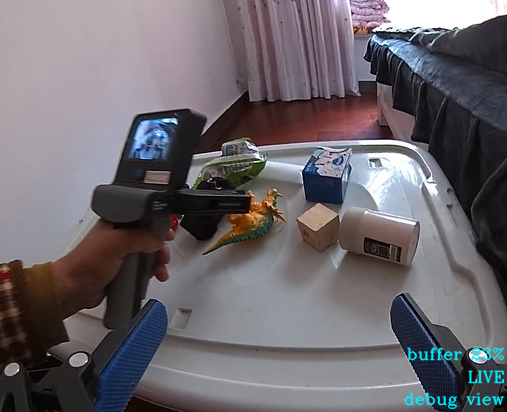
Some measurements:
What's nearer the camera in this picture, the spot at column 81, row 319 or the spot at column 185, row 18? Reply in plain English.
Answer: The spot at column 81, row 319, by the look of it.
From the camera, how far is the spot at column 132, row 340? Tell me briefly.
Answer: 0.079 m.
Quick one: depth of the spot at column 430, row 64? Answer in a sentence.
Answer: The camera is 0.453 m from the spot at column 430, row 64.
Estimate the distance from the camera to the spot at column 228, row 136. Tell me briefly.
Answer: Roughly 1.640 m from the viewpoint.
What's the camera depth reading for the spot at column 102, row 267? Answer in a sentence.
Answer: The spot at column 102, row 267 sits about 0.201 m away.
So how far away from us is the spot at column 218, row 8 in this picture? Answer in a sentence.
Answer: That's 1.570 m.
